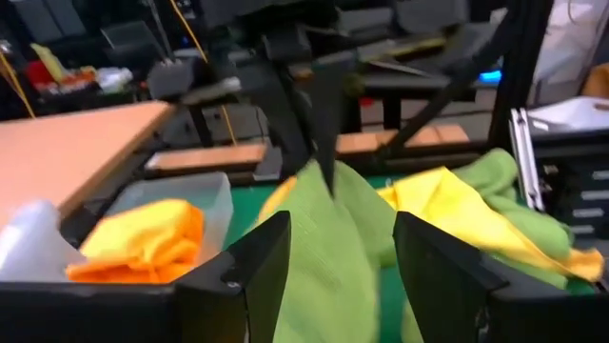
Next: the spot at (49,76) or the spot at (280,47), which is closer to the camera? -> spot at (280,47)
From the camera's viewpoint, is the spot at (96,14) closer in than the spot at (29,243)? Write 1 for yes and 0 for no. -> 0
the spot at (127,208) vs the spot at (472,299), which is further away -> spot at (127,208)
